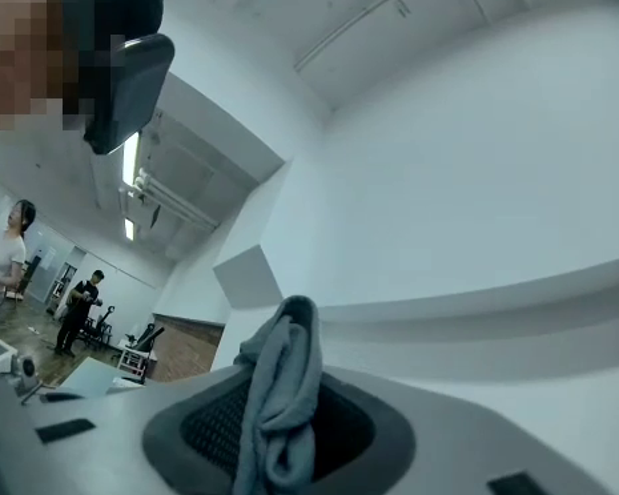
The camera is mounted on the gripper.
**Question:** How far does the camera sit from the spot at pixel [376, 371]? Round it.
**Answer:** The depth is 0.5 m.

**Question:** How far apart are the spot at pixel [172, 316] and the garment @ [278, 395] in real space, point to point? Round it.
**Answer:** Straight line: 2.6 m.

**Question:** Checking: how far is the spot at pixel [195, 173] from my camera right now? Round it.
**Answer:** It's roughly 2.2 m from the lens.

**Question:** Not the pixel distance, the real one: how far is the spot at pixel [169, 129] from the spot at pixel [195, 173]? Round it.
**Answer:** Close to 0.6 m.

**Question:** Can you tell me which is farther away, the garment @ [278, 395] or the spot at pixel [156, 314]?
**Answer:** The more distant is the spot at pixel [156, 314].

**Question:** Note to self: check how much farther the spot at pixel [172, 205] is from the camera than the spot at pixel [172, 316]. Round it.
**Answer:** Depth difference is 0.4 m.

